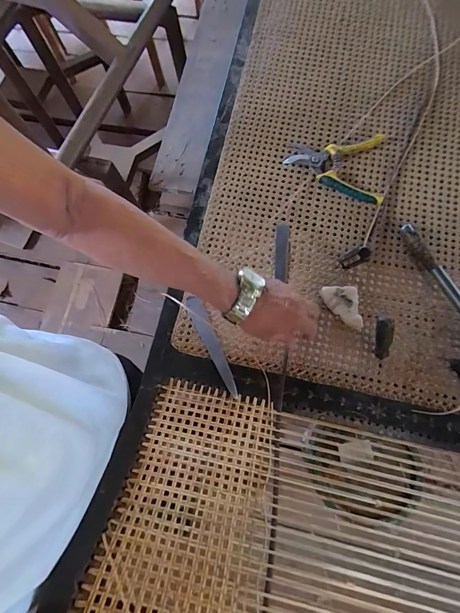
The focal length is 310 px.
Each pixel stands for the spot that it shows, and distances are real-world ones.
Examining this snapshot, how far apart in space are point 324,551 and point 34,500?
335mm

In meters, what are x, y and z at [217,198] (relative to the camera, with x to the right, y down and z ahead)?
(-0.023, -0.201, 0.578)

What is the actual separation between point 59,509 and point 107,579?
118mm

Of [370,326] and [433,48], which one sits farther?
[433,48]

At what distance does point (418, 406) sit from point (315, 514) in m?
0.23

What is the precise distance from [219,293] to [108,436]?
0.25 metres

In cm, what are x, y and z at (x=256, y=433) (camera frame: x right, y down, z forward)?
(4.0, 19.0, 46.7)

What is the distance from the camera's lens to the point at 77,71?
1704mm

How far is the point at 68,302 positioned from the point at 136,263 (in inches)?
47.15

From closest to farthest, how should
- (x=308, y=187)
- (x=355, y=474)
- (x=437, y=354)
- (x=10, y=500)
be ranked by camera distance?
(x=10, y=500) < (x=355, y=474) < (x=437, y=354) < (x=308, y=187)

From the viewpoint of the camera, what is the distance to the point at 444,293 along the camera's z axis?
20.35 inches

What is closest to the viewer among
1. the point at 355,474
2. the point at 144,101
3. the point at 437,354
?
the point at 355,474

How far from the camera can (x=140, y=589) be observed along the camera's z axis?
1.123ft

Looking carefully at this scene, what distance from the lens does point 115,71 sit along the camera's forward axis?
2.727ft

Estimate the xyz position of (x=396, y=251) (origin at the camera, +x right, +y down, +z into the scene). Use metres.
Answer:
(0.289, -0.095, 0.540)

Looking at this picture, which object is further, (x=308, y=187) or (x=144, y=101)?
(x=144, y=101)

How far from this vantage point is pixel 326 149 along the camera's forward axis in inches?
22.69

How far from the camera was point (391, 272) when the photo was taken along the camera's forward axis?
1.756 feet

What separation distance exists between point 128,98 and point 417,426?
6.461ft

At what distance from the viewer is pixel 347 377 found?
49.8 cm

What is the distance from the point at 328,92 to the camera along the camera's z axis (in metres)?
0.62

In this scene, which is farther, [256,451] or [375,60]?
[375,60]

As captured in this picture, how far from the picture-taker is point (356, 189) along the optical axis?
0.56 meters
